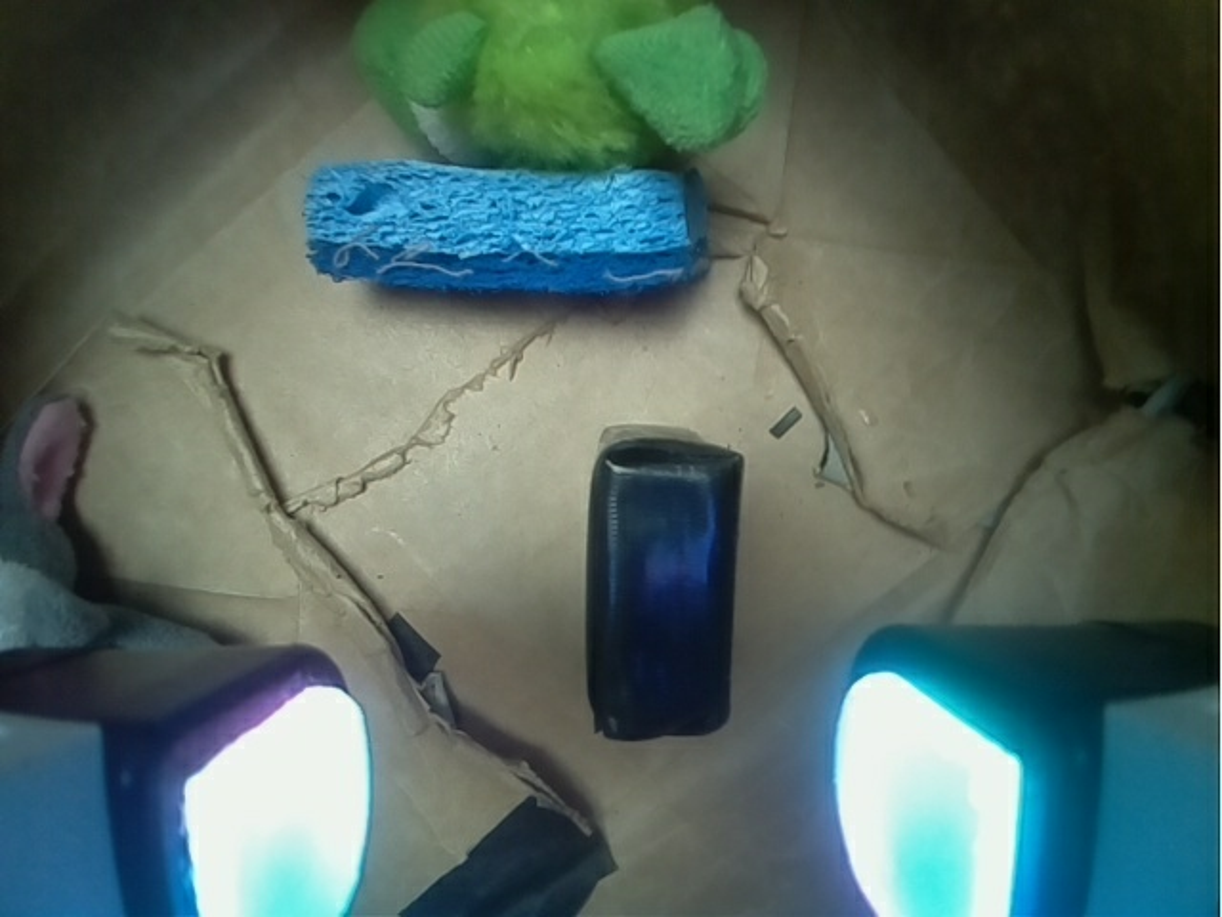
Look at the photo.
Operator: Toward the green plush toy in the image: is the black box at (x=663, y=583) moved up or down?
Robot: up
Operator: Is the width of the black box at (x=663, y=583) smaller than 3.9 cm? Yes or no?
Robot: yes
Operator: Which way, up or down in the image, would the blue sponge have to slide to end up at the green plush toy?
Robot: up
